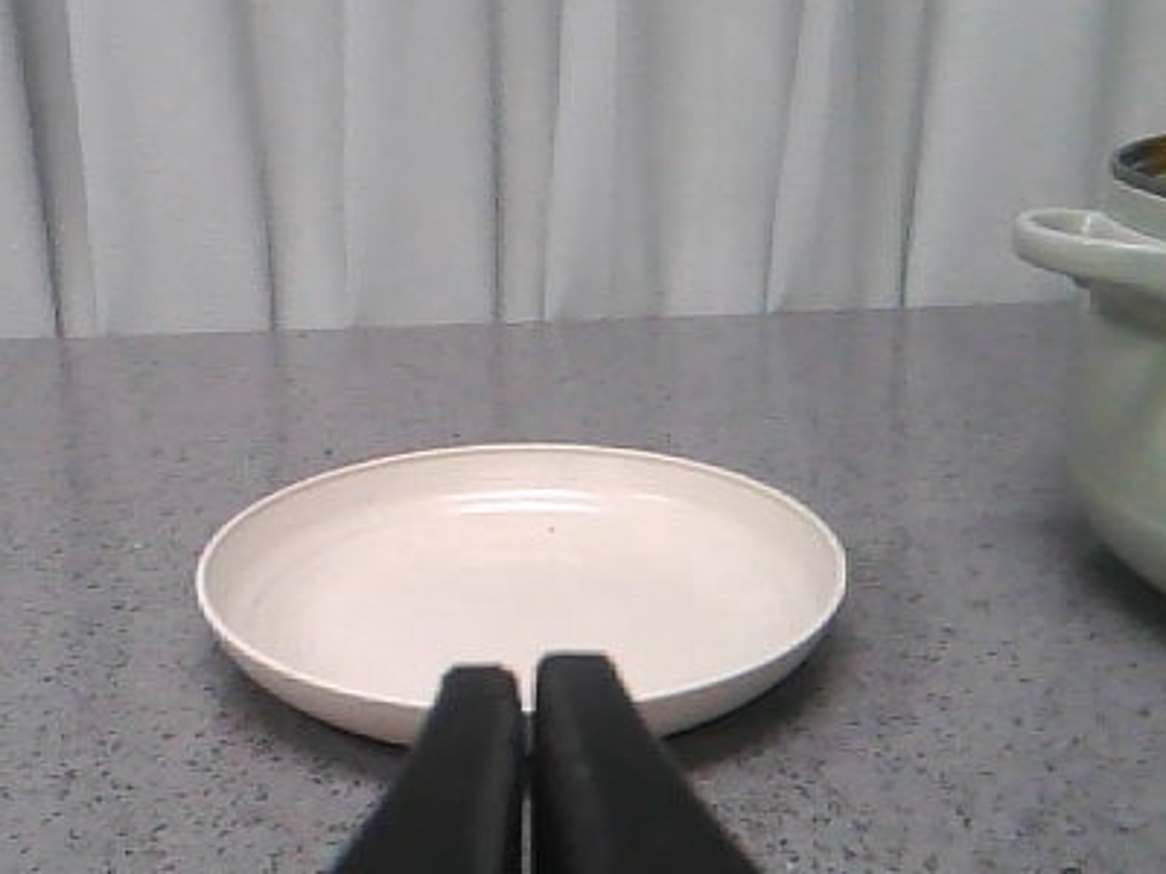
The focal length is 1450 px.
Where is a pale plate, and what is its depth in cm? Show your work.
Location: (368, 578)
Endpoints: (203, 604), (843, 577)
Apparent span = √((843 - 203)² + (604 - 577)²) = 641 px
Physical span ≈ 18.9 cm
Depth = focal length · physical span / apparent span = 1450 · 18.9 / 641 = 42.8 cm
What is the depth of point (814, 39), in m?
0.796
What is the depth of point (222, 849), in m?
0.350
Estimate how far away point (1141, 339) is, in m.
0.429
